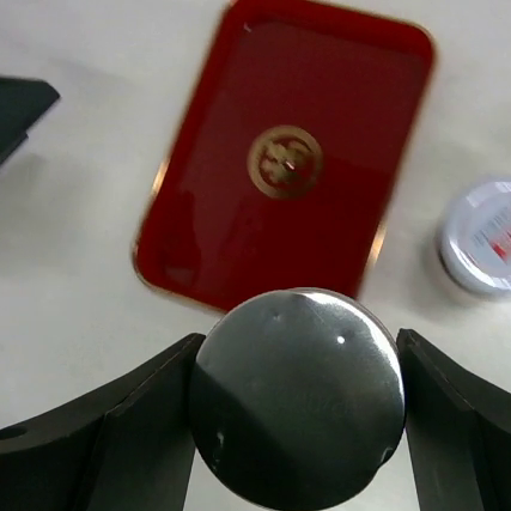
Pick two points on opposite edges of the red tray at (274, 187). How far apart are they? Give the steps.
Real size ≈ 16.4 cm
Edge pixels: (182, 125), (392, 191)
Apparent size = √((392 − 182)² + (191 − 125)²) = 220 px
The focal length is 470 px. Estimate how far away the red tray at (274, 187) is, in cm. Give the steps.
Distance = focal length × real size / apparent size = 470 × 16.4 / 220 = 35.0 cm
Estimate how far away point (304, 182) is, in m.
0.35
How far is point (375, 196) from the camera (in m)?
0.34
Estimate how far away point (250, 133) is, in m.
0.36
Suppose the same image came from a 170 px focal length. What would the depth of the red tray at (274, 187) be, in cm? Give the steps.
Distance = focal length × real size / apparent size = 170 × 16.4 / 220 = 12.7 cm
